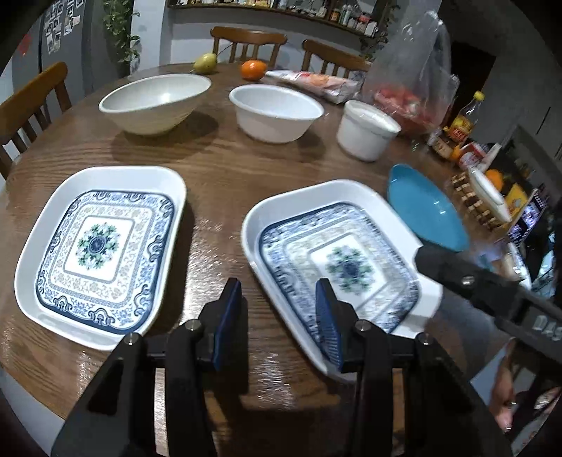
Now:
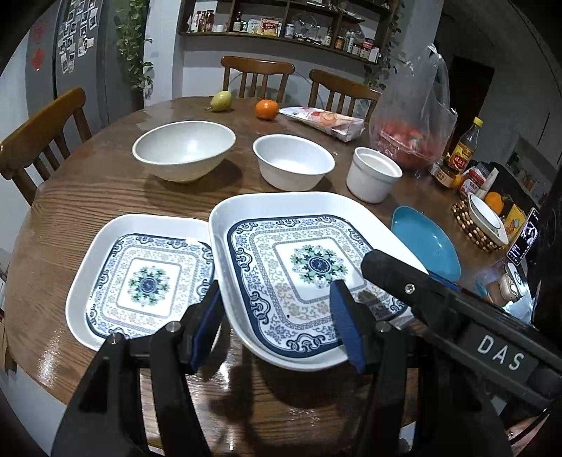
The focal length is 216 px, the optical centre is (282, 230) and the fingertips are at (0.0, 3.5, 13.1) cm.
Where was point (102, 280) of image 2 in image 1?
[54, 243]
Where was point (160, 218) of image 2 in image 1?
[119, 169]
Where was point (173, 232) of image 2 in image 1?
[133, 185]
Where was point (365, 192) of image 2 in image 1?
[358, 148]
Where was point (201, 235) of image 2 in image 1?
[162, 186]
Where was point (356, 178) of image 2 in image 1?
[348, 133]
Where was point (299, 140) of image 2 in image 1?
[283, 91]
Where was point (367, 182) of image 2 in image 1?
[361, 137]
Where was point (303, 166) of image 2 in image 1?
[285, 112]
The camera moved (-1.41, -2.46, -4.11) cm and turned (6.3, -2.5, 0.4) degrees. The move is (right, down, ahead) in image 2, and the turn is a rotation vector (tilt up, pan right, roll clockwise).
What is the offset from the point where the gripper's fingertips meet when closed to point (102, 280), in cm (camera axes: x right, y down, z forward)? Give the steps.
Match in image 1: (54, 243)
Lens distortion: too large to triangulate
Estimated depth ~ 15.0 cm
Right of the camera ~ -17.4 cm
Down from the camera ~ 4.9 cm
From the fingertips = (right, down, depth) - fingertips = (-17.4, 4.9, 15.0) - (0.0, 3.5, 13.1) = (-17.4, 1.4, 1.9) cm
Would closing now pinch that exact spot? no
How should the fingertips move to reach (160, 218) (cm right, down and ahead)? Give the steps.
Match in image 1: (119, 169)
Lens distortion: too large to triangulate
Estimated depth ~ 20.3 cm
Right of the camera ~ -13.0 cm
Down from the camera ~ -1.3 cm
From the fingertips = (right, down, depth) - fingertips = (-13.0, -1.3, 20.3) - (0.0, 3.5, 13.1) = (-13.0, -4.8, 7.2) cm
Would closing now pinch that exact spot? no
